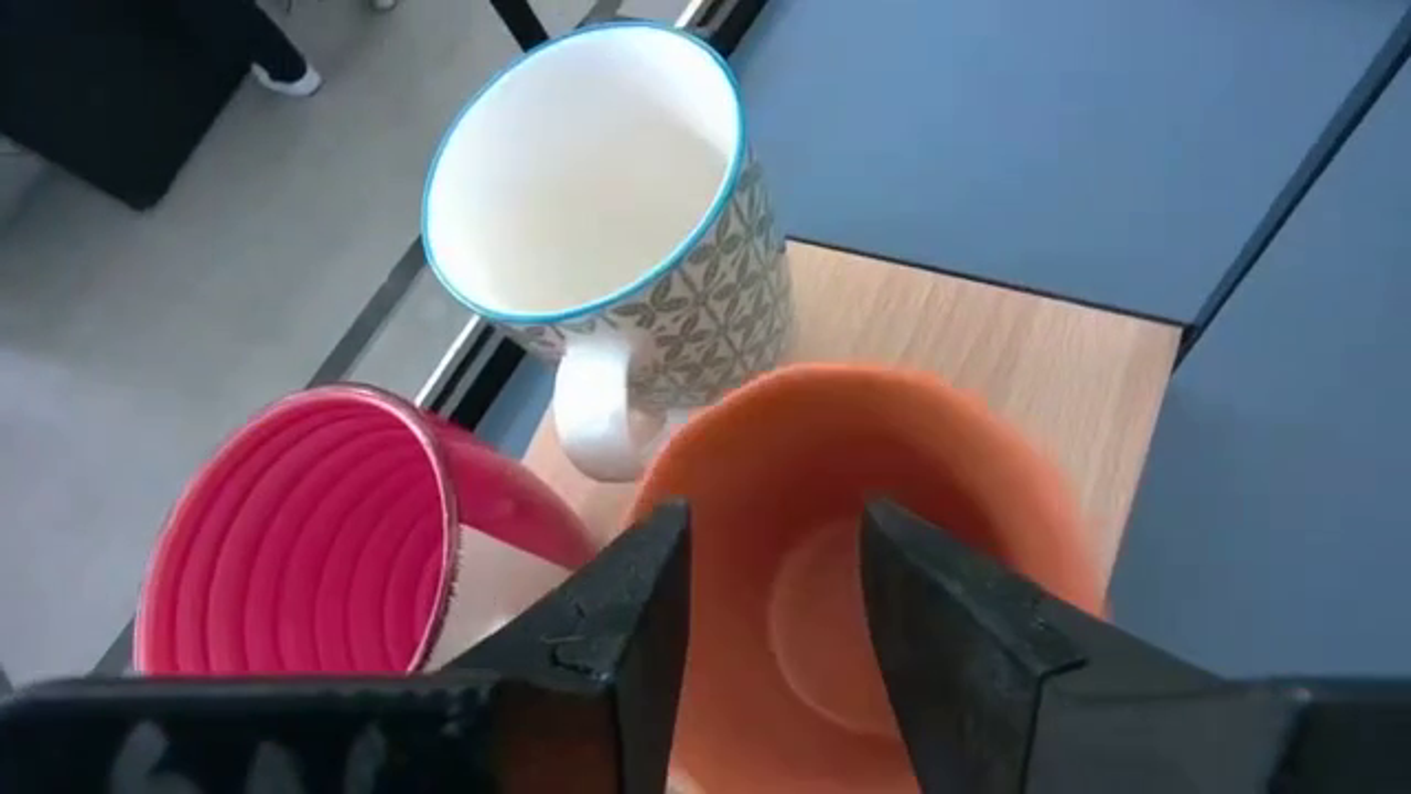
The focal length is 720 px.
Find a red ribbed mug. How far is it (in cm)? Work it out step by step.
Location: (298, 530)
Edges: (162, 532), (581, 526)
Size in the image = √((581 − 162)² + (532 − 526)²) = 419 px
Actual size ≈ 9.6 cm
Distance = focal length × actual size / size in the image = 720 × 9.6 / 419 = 16.5 cm
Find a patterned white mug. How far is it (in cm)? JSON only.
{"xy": [596, 199], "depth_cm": 16.1}
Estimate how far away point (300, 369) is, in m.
1.514
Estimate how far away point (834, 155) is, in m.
0.317
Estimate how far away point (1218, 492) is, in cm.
23.0
